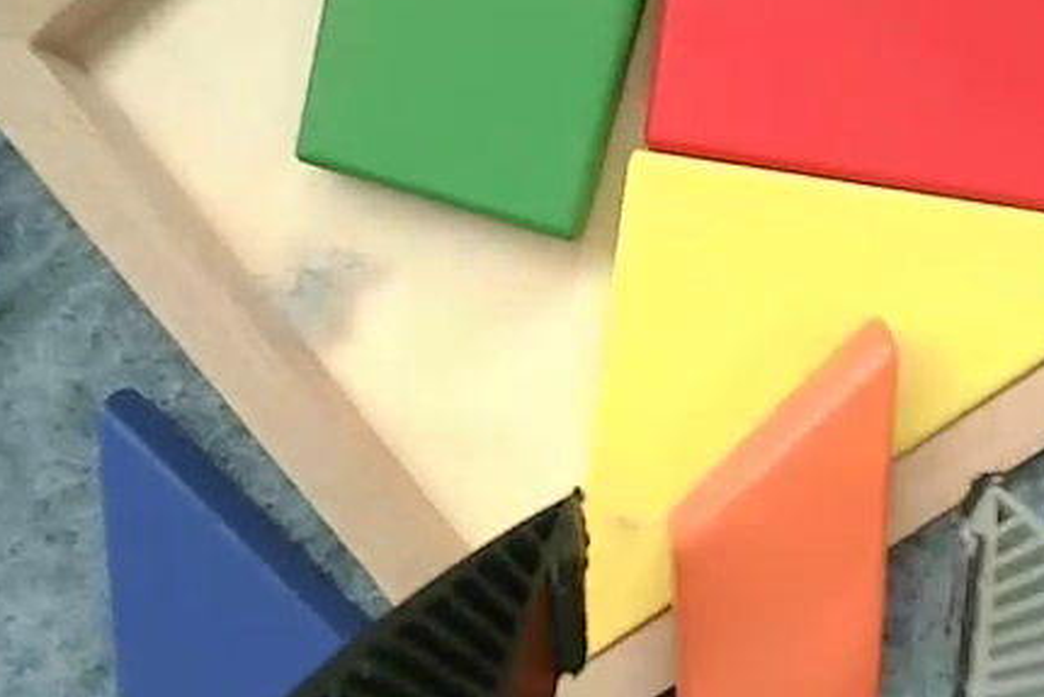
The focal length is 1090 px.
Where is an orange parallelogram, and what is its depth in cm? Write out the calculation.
Location: (783, 567)
Endpoints: (674, 576), (885, 588)
Apparent size = √((885 − 674)² + (588 − 576)²) = 211 px
True size ≈ 2.5 cm
Distance = focal length × true size / apparent size = 1090 × 2.5 / 211 = 12.9 cm
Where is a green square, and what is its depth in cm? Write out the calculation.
Location: (479, 44)
Endpoints: (323, 5), (620, 88)
Apparent size = √((620 − 323)² + (88 − 5)²) = 308 px
True size ≈ 3.5 cm
Distance = focal length × true size / apparent size = 1090 × 3.5 / 308 = 12.4 cm
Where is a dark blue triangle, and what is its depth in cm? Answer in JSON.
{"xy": [197, 576], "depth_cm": 14.6}
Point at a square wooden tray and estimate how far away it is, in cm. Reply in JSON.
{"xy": [212, 270], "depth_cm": 13.8}
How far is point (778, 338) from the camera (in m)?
0.132
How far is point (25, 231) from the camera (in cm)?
14.7
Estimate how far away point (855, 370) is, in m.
0.124
